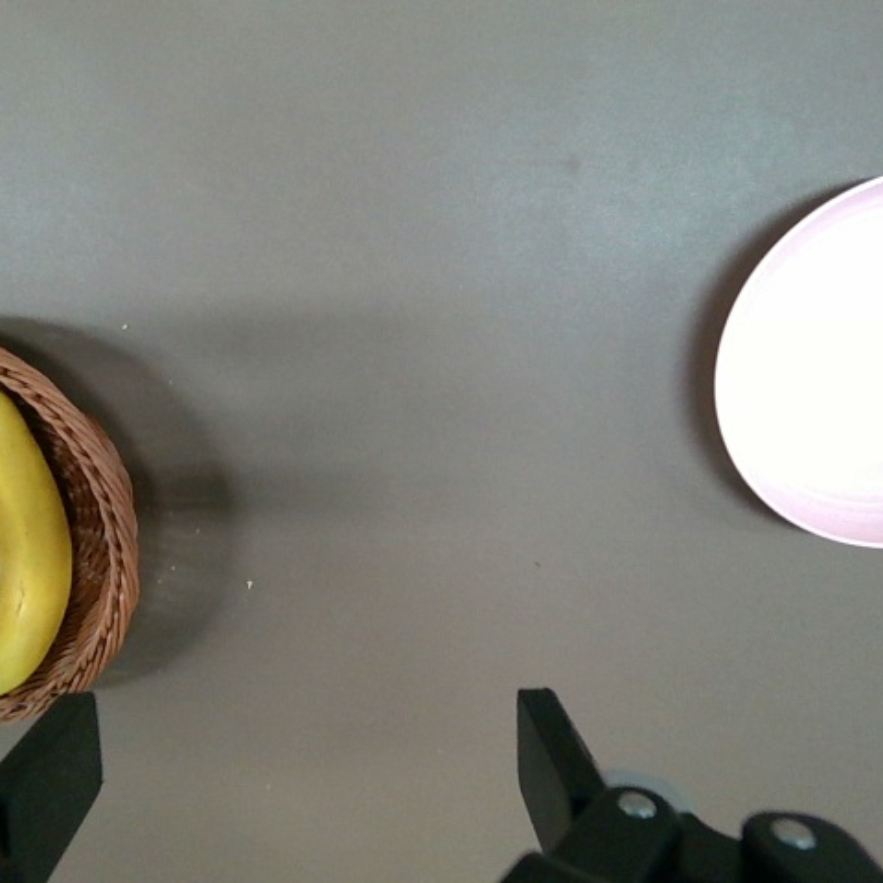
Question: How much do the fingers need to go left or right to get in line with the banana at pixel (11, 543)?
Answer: Best guess: 0.185 m left.

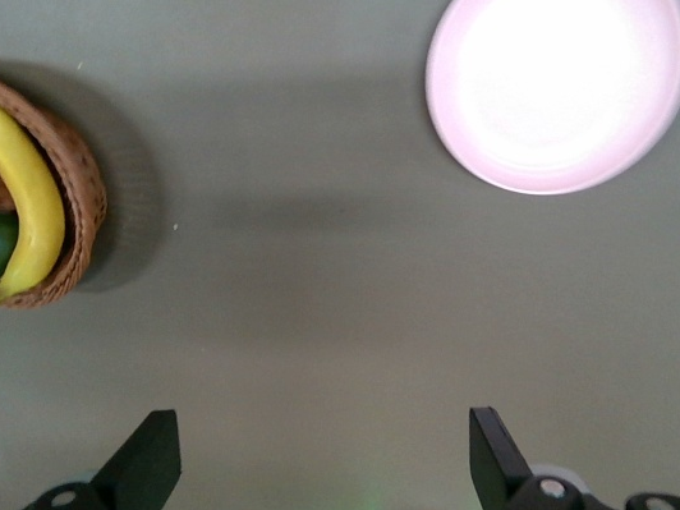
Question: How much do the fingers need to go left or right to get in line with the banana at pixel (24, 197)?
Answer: Best guess: 0.305 m left.

